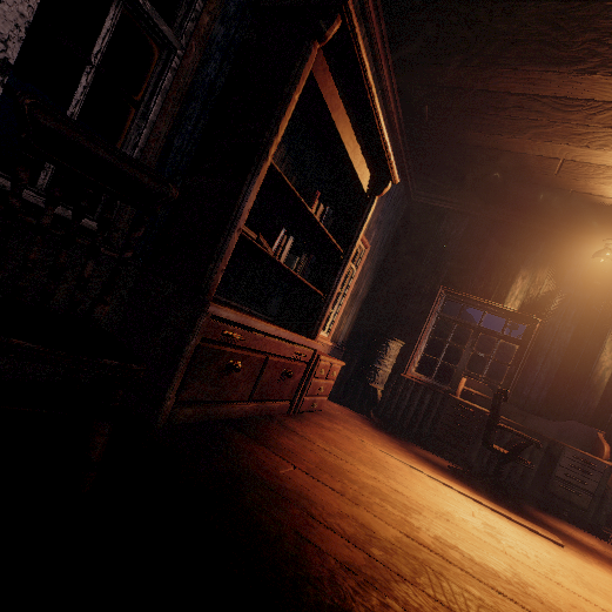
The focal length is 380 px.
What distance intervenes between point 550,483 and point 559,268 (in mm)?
3154

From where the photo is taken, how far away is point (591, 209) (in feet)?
17.8

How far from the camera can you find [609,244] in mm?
5700

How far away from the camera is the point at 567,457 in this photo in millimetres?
4752

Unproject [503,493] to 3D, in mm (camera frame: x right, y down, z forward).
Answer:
(2270, 2186, 4271)

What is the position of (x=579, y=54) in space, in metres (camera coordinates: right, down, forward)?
(2.33, -2.12, 3.45)

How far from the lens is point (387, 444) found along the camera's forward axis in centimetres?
442

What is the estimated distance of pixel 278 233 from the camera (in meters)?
3.25

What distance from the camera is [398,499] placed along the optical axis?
266cm

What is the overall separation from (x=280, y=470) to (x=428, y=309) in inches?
192

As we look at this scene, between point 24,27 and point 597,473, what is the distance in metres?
6.47

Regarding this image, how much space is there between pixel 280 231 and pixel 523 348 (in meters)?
4.53

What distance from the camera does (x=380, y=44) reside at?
157 inches

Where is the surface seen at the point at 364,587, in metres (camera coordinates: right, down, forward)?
(0.24, 1.14, 1.45)

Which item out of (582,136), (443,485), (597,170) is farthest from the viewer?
(597,170)

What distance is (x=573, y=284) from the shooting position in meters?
5.81

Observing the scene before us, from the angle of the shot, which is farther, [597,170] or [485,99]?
[597,170]

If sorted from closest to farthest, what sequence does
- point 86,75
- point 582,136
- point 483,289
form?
1. point 86,75
2. point 582,136
3. point 483,289

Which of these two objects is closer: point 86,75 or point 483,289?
point 86,75

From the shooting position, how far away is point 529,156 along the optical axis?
4918mm

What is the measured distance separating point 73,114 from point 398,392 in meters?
5.73

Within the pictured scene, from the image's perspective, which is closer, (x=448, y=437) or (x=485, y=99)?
(x=485, y=99)

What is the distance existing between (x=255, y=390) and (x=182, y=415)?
2.66ft
